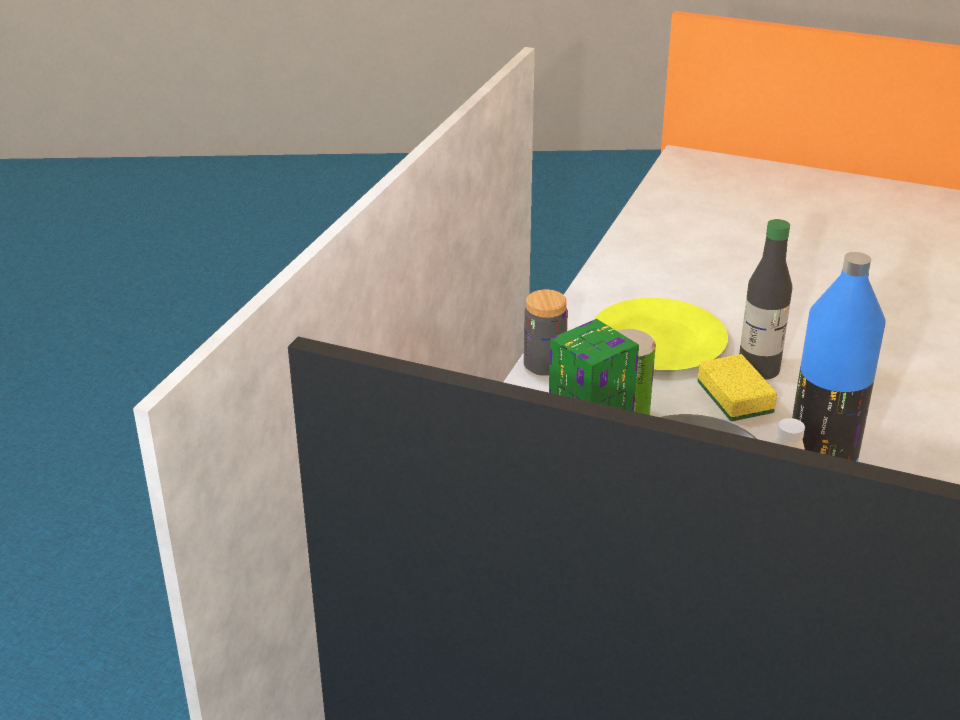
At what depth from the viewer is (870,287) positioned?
4.862 feet

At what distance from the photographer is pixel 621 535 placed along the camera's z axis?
3.805 feet

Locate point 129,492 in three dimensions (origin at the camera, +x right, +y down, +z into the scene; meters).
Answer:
(-0.826, 0.312, 3.027)

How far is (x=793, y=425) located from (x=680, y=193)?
0.90 metres

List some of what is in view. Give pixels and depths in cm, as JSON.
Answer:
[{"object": "jar", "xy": [542, 327], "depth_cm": 177.8}]

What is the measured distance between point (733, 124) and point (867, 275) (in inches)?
40.02

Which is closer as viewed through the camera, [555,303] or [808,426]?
[808,426]

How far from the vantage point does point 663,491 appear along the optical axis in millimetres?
1116

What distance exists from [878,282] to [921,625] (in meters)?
1.06

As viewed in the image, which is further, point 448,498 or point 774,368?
point 774,368

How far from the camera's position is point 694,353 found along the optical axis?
1863 millimetres

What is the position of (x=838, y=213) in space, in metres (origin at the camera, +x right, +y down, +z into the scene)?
(0.628, -0.257, 2.252)

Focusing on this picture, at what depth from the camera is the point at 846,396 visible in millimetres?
1524

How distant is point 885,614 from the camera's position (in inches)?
43.03

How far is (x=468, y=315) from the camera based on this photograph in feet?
8.14

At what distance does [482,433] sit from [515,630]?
0.24m

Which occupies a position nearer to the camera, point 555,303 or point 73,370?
point 555,303

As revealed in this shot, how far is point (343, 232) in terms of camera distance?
1.89 metres
